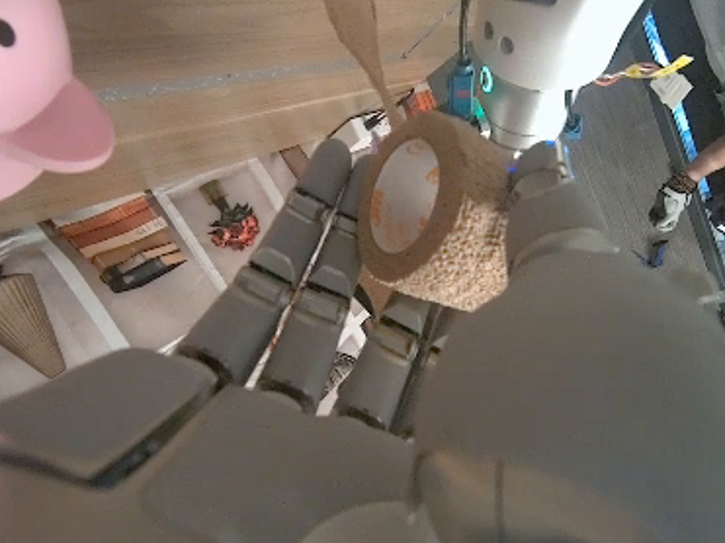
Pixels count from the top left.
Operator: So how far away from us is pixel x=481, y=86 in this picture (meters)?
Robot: 0.242 meters
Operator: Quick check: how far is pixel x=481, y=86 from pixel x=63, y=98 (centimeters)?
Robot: 19.3 centimeters
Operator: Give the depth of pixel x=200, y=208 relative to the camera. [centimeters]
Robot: 73.3 centimeters
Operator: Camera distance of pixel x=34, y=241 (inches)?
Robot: 22.6 inches
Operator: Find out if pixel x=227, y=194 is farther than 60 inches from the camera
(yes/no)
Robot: No
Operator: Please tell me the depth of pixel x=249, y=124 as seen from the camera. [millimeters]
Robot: 652 millimeters
